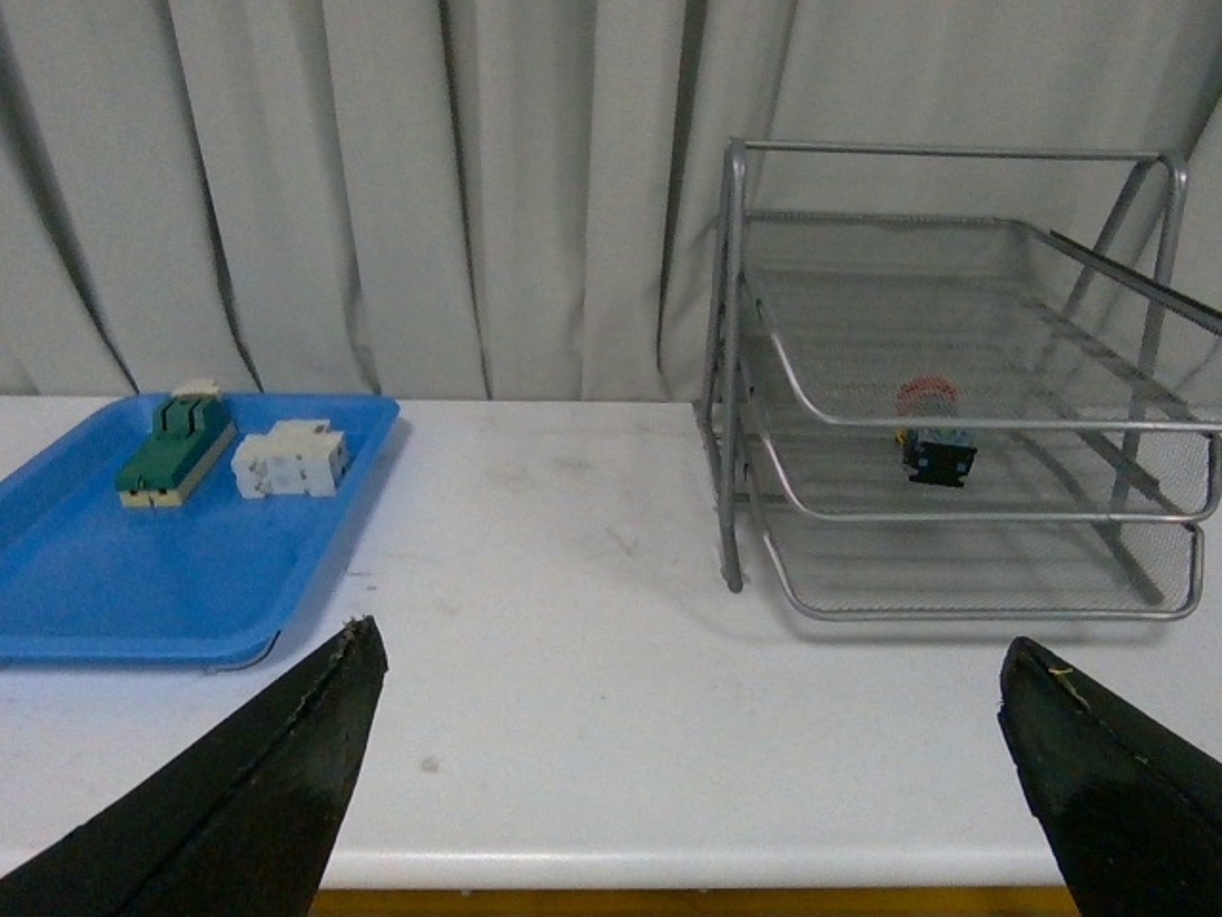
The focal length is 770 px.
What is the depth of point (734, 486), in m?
0.536
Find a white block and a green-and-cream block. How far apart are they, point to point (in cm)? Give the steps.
White block: pixel (289, 461), depth ≈ 58.5 cm
Green-and-cream block: pixel (168, 449), depth ≈ 60.6 cm
Offset in the image plane ≈ 10.7 cm
Depth offset = 60.6 − 58.5 = 2.1 cm
Straight-line distance = √(offset in the image plane² + depth offset²) = √(10.7² + 2.1²) = 10.9 cm
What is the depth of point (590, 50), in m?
0.582
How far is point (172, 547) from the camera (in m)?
0.538
